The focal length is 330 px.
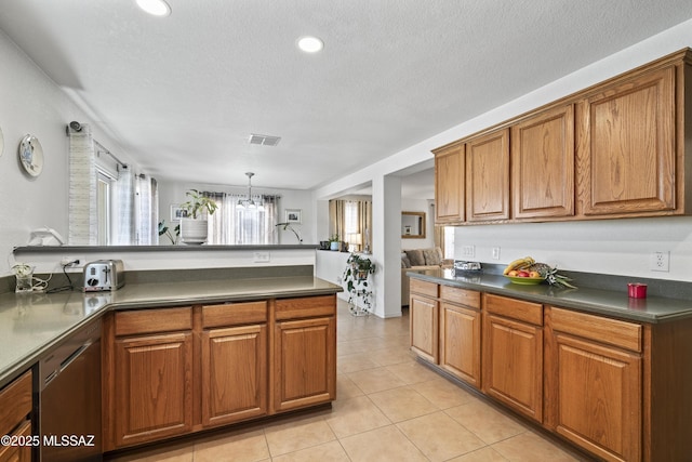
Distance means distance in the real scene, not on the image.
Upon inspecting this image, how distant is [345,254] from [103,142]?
12.7 ft

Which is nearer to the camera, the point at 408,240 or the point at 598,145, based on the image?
the point at 598,145

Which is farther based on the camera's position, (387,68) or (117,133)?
(117,133)

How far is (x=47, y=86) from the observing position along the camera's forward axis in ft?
8.13

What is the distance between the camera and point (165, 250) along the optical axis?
2338mm

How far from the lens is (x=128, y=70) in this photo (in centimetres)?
234

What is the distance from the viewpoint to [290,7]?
1700mm

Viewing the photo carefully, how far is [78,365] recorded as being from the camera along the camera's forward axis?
141cm

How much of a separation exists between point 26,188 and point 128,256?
0.83m

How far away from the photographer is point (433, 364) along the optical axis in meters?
2.97

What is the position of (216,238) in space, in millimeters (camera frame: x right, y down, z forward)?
(-2837, 166, 7164)

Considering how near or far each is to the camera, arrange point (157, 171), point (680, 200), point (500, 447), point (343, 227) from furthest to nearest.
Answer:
point (343, 227) > point (157, 171) > point (500, 447) > point (680, 200)

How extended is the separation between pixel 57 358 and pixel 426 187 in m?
6.94

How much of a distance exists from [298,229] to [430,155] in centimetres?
494

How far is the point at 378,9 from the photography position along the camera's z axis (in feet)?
5.62

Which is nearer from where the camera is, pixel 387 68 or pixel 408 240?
pixel 387 68

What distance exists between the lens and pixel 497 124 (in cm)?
260

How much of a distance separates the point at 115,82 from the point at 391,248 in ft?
12.1

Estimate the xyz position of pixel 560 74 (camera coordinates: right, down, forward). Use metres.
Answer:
(1.56, -1.14, 2.38)

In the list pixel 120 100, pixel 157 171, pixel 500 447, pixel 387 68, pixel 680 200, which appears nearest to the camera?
pixel 680 200

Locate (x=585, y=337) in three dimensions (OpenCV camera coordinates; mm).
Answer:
(1282, 567, 1746)

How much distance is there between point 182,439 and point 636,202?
9.68ft

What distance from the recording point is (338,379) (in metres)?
2.85
